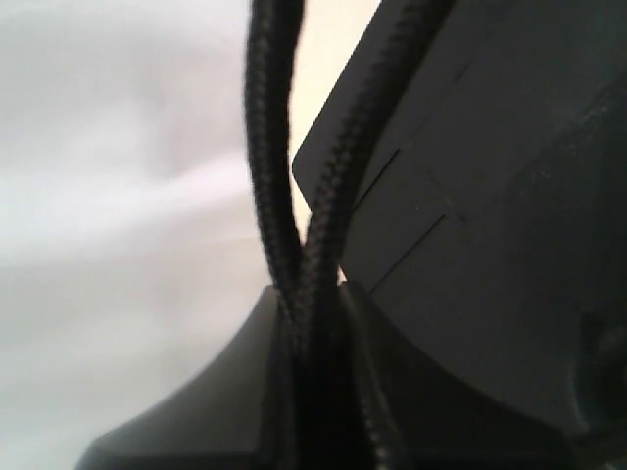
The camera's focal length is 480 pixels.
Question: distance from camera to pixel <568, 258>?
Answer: Its depth is about 16.0cm.

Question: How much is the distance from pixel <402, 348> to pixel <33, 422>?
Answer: Around 35.5cm.

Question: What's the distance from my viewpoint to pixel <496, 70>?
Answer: Maybe 17.5cm.

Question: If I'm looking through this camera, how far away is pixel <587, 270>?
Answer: It's roughly 15.5cm from the lens.

